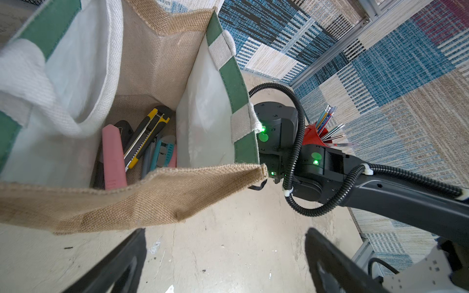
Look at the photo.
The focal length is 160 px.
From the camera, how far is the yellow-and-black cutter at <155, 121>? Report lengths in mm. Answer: That's 336 mm.
